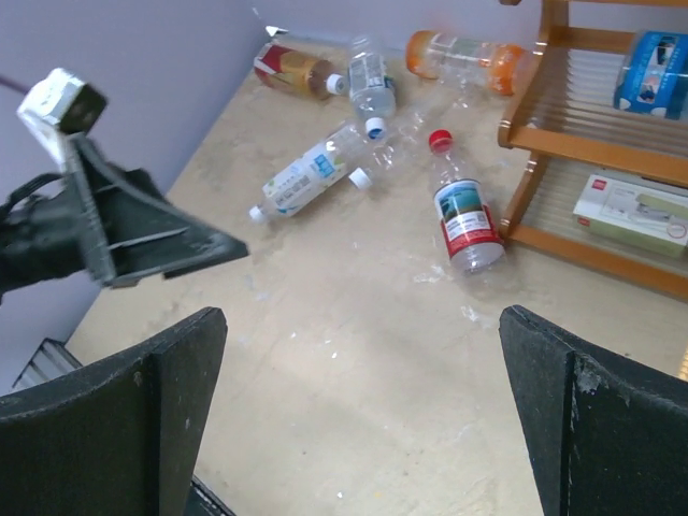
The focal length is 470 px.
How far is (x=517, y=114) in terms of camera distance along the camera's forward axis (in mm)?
435

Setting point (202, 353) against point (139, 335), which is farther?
point (139, 335)

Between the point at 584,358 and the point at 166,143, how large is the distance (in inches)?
36.31

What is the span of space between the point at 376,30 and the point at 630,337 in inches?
23.99

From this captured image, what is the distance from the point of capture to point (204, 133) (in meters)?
0.955

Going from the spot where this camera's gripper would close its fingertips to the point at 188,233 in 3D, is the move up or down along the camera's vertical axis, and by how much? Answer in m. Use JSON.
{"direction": "up", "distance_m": 0.034}

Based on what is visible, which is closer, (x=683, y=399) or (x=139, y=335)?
(x=683, y=399)

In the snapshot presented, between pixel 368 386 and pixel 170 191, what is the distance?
55.0 centimetres

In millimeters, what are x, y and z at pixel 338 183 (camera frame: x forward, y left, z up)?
(719, 8, 115)

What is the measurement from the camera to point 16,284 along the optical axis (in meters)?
0.348

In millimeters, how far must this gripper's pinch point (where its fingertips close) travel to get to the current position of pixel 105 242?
224

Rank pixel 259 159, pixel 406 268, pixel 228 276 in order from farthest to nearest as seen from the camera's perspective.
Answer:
1. pixel 259 159
2. pixel 228 276
3. pixel 406 268

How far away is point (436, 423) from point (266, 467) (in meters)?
0.228

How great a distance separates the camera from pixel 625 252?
491 millimetres

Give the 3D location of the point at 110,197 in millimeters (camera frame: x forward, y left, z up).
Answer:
(315, 155, 40)

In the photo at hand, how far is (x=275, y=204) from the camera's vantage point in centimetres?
68.4

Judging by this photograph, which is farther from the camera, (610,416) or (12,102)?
(12,102)

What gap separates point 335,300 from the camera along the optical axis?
2.095 feet

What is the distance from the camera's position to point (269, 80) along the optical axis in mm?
828

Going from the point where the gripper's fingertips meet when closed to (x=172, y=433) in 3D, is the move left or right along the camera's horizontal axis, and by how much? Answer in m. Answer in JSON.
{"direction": "left", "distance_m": 0.046}

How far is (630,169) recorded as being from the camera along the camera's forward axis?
383 millimetres

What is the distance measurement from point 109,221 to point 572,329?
457 mm

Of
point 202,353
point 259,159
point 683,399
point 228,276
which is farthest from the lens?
point 259,159

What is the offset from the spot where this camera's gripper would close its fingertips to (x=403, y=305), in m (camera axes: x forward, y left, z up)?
(0.443, -0.071, -0.043)

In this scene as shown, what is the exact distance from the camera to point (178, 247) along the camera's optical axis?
1.056 ft

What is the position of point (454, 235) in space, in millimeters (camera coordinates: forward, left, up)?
(535, -128, 25)

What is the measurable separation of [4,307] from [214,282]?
0.357 metres
